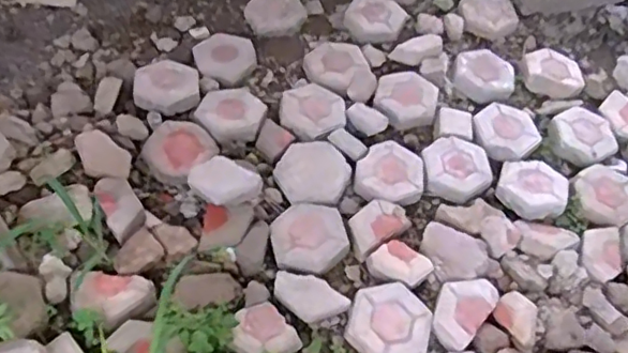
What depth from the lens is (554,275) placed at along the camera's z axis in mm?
1692

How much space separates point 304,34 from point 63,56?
0.825m

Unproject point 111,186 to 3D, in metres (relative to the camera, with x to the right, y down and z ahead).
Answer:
(-0.552, 0.028, 1.706)

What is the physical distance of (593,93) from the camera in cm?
217.9

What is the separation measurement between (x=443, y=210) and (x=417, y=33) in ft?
2.557

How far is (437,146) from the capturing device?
193.4 cm

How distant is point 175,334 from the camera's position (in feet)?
4.606

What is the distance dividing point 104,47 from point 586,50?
69.28 inches

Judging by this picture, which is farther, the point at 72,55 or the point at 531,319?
the point at 72,55

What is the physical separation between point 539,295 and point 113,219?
3.816 feet

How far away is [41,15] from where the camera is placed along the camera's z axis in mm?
2208

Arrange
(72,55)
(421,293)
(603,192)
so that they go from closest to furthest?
1. (421,293)
2. (603,192)
3. (72,55)

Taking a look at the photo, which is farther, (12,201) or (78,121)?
(78,121)

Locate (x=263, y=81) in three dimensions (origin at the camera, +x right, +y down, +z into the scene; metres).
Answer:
(-0.172, -0.321, 2.113)

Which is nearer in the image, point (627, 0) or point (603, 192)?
point (603, 192)

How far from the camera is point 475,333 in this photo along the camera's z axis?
156.3 cm

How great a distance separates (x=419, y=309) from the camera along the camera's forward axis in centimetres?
158.7

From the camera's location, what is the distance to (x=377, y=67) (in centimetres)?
214.2

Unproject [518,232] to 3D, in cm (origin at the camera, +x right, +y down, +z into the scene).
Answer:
(56.3, 15.5, 171.9)

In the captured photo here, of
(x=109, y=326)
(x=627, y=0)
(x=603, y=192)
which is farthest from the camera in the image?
(x=627, y=0)

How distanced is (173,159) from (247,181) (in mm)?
264

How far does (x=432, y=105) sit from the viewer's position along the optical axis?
79.31 inches

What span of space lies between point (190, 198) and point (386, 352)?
70.7 cm
